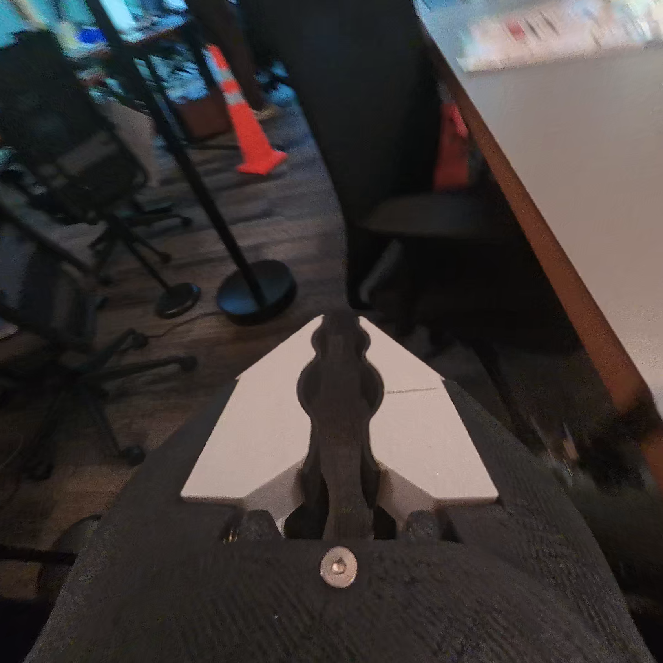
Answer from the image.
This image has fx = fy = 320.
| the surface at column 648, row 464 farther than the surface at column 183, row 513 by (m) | 0.099 |
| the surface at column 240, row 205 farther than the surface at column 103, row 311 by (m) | 0.427 |
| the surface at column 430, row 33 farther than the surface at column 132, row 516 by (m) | 0.648 |
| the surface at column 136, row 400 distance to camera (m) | 1.328 |
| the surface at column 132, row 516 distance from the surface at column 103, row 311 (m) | 2.161 |
